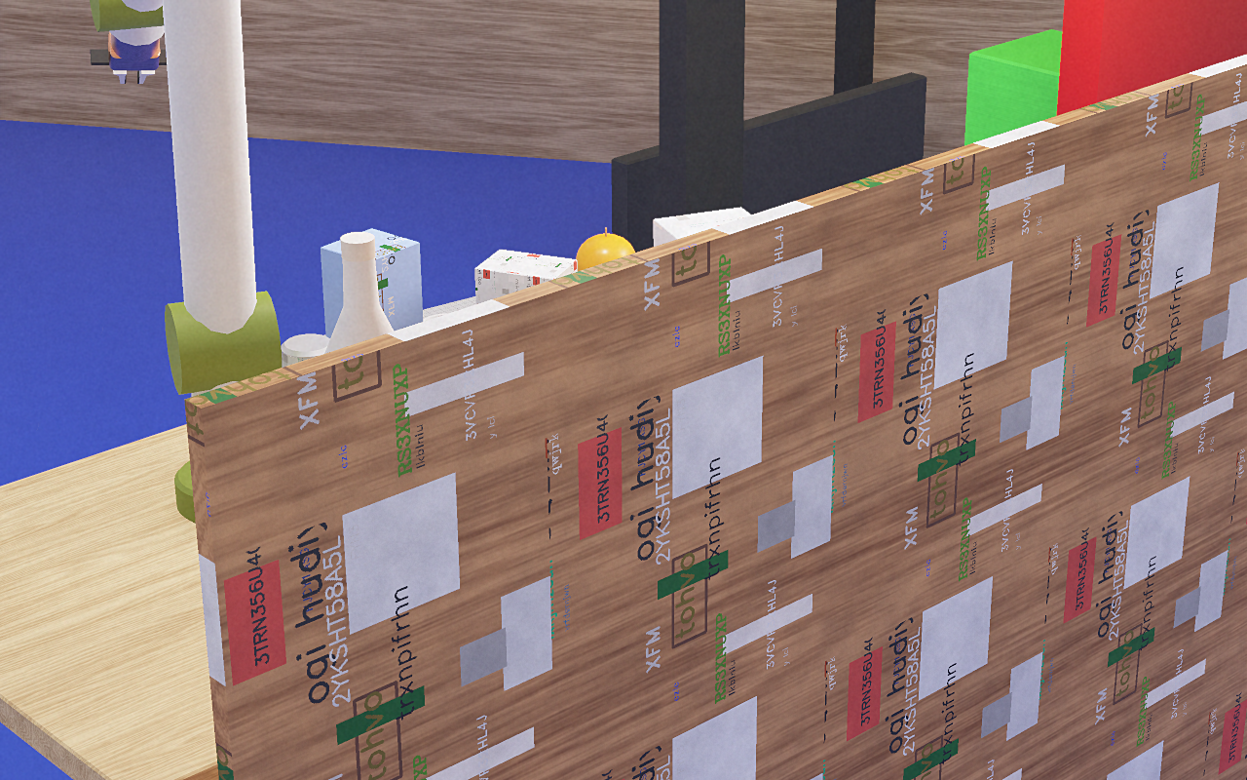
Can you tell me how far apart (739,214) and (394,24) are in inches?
105.36

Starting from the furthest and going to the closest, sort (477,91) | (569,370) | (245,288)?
(477,91) > (245,288) > (569,370)

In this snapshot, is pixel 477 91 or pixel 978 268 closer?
pixel 978 268

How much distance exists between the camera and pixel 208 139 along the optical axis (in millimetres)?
2032

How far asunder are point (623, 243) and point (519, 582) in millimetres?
1021

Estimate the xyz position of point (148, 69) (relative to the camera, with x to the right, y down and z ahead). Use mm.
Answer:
(-505, -341, 2470)

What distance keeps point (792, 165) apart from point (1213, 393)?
238.5cm

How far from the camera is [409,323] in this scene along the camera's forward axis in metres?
2.345

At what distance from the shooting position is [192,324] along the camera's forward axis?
2.121m

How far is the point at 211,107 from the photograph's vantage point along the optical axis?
2.018m

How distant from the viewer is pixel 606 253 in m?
2.701

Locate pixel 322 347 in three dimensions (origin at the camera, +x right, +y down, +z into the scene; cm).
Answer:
(-29.0, -4.1, 224.1)

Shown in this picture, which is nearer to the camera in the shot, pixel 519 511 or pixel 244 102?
pixel 519 511

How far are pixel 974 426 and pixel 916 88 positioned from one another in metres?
2.887

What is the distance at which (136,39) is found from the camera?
7.775ft

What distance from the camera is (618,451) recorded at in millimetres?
1782

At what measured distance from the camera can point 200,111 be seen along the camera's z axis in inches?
79.47

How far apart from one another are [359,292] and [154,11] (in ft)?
1.502

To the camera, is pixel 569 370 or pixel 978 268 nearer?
pixel 569 370

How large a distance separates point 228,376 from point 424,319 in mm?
506

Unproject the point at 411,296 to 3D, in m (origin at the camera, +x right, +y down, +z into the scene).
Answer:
(-0.213, -0.094, 2.337)

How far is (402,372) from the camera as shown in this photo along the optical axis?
160.9 cm

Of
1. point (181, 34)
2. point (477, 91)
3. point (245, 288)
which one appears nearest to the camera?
point (181, 34)
